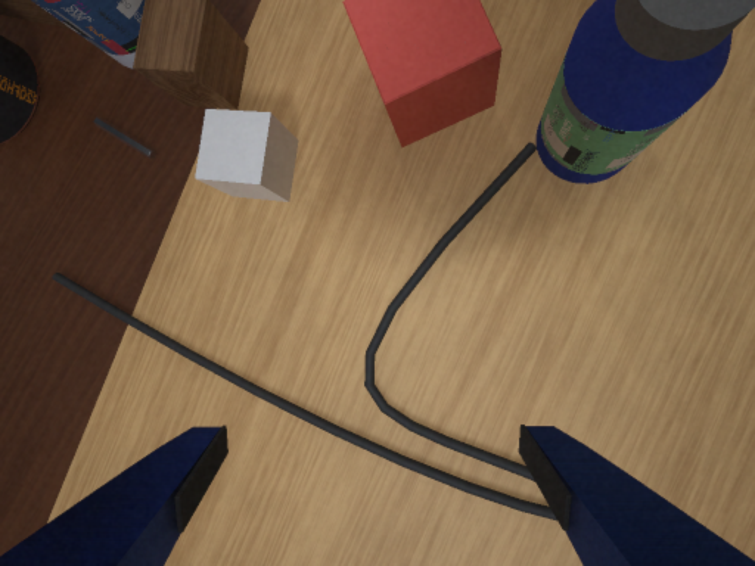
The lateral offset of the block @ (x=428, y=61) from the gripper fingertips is 2.1 centimeters to the right.
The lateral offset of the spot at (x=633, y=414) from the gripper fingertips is 11.4 centimeters to the right.
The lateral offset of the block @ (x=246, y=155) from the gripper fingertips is 5.8 centimeters to the left.
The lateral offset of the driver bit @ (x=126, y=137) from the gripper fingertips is 14.1 centimeters to the left.
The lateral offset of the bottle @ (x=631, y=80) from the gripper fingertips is 7.3 centimeters to the right.
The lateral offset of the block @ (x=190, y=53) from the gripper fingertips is 8.4 centimeters to the left.
